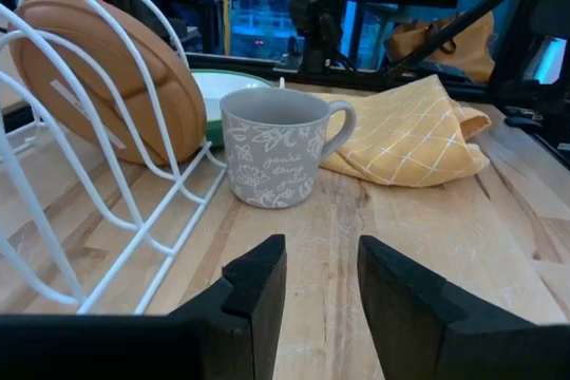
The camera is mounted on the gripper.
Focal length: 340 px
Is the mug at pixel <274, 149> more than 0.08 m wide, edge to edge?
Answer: yep
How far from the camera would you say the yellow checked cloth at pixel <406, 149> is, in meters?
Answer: about 0.366 m
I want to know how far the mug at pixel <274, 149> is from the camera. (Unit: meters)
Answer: about 0.293 m
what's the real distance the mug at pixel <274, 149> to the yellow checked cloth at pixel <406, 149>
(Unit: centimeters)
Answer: about 15.8 cm
